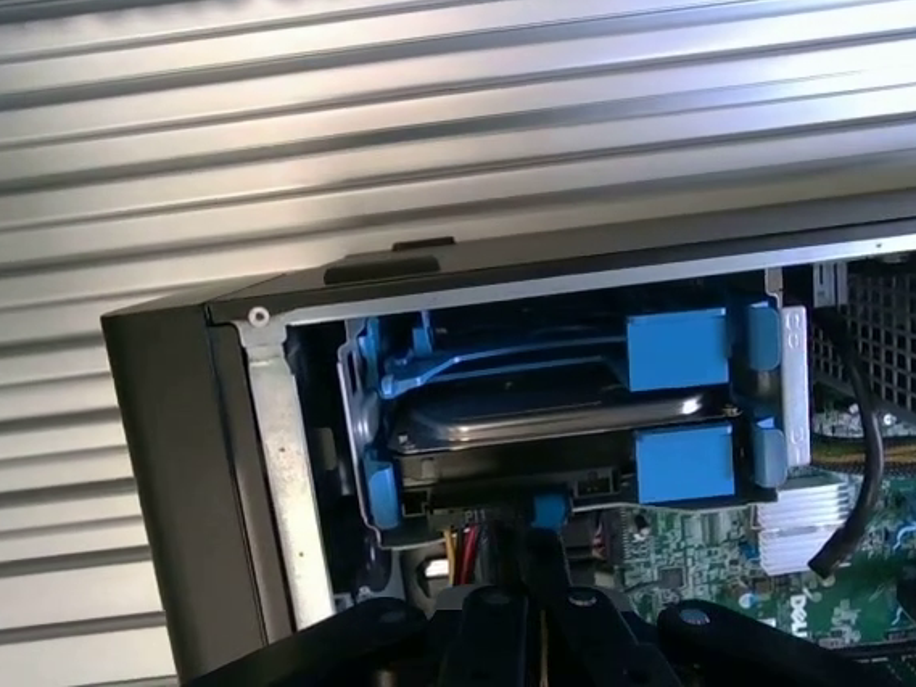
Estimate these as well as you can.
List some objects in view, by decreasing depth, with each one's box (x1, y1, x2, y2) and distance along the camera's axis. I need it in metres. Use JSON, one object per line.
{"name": "silver heat sink", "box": [757, 475, 850, 576], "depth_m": 0.312}
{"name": "black cable", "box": [808, 309, 885, 578], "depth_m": 0.235}

